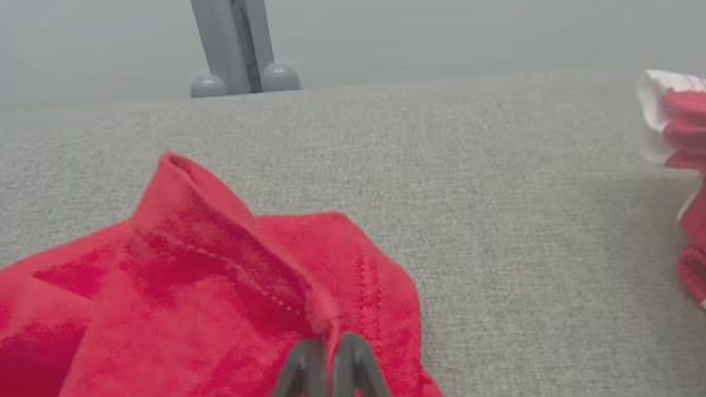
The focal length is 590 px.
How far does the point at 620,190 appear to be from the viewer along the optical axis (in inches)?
9.66

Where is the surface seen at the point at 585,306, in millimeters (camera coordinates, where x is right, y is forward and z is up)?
(76, 196, -35)

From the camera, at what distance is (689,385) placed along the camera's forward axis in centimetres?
17.1

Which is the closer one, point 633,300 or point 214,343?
point 214,343

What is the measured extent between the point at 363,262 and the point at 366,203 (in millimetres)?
75

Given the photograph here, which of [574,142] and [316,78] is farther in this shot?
[316,78]

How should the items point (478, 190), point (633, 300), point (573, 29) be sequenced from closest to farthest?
point (633, 300) < point (478, 190) < point (573, 29)

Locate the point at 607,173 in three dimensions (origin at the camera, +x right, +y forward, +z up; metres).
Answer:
(0.104, 0.256, 0.009)

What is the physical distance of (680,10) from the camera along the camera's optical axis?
1.969 ft

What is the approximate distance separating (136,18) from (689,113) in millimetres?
540

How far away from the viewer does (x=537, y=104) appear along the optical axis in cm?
31.2

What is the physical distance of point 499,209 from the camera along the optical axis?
239 mm

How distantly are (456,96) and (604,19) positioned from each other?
355 millimetres

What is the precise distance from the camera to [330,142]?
292 mm

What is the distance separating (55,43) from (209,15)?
6.36 inches

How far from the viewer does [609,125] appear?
11.35 inches

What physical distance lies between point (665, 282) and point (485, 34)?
1.489ft

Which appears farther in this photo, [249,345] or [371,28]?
[371,28]

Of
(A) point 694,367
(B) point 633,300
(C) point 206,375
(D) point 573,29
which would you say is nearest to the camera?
(C) point 206,375

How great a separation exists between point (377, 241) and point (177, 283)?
0.105m

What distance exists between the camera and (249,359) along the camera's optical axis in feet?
0.397

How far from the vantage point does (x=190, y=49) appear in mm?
623

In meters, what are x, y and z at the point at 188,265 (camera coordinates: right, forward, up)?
(-0.038, 0.133, -0.015)
